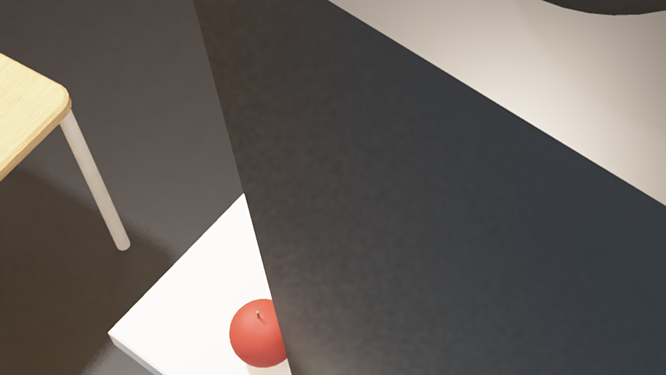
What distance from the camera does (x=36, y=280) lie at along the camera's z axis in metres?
2.113

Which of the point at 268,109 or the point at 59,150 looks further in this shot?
the point at 59,150

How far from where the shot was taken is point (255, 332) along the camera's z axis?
91.3 centimetres

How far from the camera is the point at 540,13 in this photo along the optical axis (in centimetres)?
44.9

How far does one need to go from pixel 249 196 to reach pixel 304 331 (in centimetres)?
16.3

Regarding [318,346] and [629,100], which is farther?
[318,346]

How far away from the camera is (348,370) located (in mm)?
811

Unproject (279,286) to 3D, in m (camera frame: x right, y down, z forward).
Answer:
(-0.041, 0.076, 0.796)

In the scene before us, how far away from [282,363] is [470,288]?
43.3cm

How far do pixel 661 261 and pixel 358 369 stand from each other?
16.08 inches

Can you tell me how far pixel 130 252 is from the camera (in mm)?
2133

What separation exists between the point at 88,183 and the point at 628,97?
164.0 centimetres

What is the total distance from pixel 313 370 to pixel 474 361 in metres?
0.289

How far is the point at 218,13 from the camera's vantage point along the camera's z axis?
21.86 inches

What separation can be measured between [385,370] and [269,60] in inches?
11.37

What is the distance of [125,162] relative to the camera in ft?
7.460

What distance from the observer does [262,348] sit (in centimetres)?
91.3

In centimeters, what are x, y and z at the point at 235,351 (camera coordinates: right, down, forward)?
(-8.7, 14.7, 92.8)

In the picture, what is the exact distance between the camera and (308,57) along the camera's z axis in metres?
0.515

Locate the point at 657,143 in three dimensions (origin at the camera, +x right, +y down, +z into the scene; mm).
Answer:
(126, -17, 403)

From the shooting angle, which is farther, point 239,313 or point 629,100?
point 239,313

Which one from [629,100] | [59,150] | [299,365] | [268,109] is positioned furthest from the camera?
[59,150]

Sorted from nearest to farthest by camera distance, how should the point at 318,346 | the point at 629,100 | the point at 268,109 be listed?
the point at 629,100, the point at 268,109, the point at 318,346
